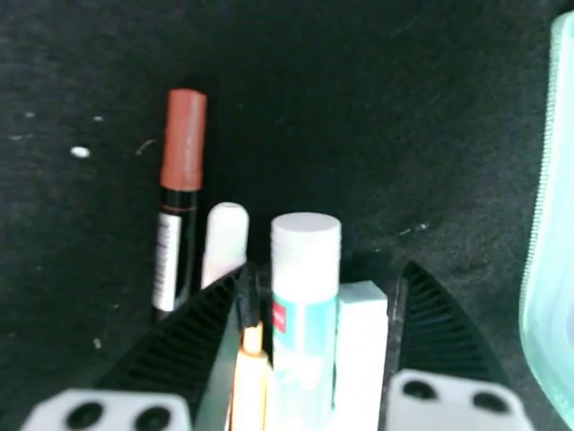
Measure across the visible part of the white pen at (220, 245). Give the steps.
Physical size ≈ 1.3 cm
Edges: (205, 244), (246, 247)
Size in the image = √((246 − 205)² + (247 − 244)²) = 41 px
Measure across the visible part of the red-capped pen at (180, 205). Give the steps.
Physical size ≈ 1.1 cm
Edges: (160, 204), (197, 206)
Size in the image = √((197 − 160)² + (206 − 204)²) = 37 px
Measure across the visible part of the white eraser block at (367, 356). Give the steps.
Physical size ≈ 1.9 cm
Edges: (335, 355), (385, 357)
Size in the image = √((385 − 335)² + (357 − 355)²) = 50 px
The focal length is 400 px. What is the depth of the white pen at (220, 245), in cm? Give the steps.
Distance from the camera = focal length × physical size / size in the image = 400 × 1.3 / 41 = 12.7 cm
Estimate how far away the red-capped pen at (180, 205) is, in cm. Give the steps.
Distance from the camera = focal length × physical size / size in the image = 400 × 1.1 / 37 = 11.9 cm
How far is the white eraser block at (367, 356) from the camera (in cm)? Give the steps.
Distance from the camera = focal length × physical size / size in the image = 400 × 1.9 / 50 = 15.2 cm
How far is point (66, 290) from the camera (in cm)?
12.4
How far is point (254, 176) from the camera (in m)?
0.131
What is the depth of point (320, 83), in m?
0.129
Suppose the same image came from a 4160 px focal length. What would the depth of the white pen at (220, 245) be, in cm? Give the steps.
Distance from the camera = focal length × physical size / size in the image = 4160 × 1.3 / 41 = 131.9 cm
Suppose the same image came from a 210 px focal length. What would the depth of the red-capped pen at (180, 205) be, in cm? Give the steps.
Distance from the camera = focal length × physical size / size in the image = 210 × 1.1 / 37 = 6.2 cm
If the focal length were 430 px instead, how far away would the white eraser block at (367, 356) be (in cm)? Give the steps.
Distance from the camera = focal length × physical size / size in the image = 430 × 1.9 / 50 = 16.3 cm
